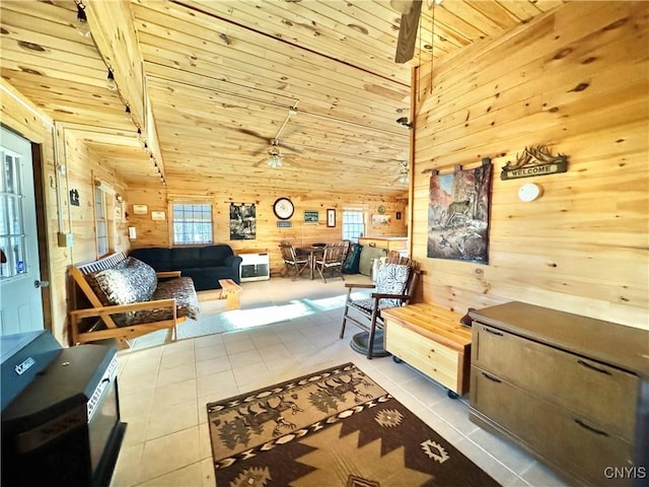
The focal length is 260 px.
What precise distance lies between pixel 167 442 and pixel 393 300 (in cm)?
220

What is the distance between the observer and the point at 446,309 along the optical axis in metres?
2.46

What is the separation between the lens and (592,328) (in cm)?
144

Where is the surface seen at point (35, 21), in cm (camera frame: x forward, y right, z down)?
(105, -116, -89)

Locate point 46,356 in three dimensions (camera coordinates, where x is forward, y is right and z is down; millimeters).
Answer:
(1249, -1328, 539)

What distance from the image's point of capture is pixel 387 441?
5.18 ft

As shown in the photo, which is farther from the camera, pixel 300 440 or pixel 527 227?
pixel 527 227

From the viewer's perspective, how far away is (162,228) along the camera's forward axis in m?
5.67

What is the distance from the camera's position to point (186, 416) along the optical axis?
1792 millimetres

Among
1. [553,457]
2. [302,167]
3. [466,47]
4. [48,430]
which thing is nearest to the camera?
[48,430]

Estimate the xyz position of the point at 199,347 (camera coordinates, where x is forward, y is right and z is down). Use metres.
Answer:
(2.76, -1.32, 1.09)

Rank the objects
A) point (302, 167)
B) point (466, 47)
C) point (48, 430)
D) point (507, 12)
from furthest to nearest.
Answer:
1. point (302, 167)
2. point (466, 47)
3. point (507, 12)
4. point (48, 430)

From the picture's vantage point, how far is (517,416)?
148cm

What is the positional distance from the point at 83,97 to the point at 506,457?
3443mm

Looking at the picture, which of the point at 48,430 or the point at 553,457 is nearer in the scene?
the point at 48,430

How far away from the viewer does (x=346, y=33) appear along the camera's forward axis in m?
2.23

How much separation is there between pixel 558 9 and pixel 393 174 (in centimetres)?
496

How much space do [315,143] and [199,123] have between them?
1.91m

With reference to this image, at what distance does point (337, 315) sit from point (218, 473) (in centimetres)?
248

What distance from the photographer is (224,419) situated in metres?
1.76

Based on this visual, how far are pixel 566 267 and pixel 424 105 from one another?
192cm

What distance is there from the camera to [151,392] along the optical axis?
2033 millimetres

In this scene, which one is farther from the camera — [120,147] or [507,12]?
[120,147]
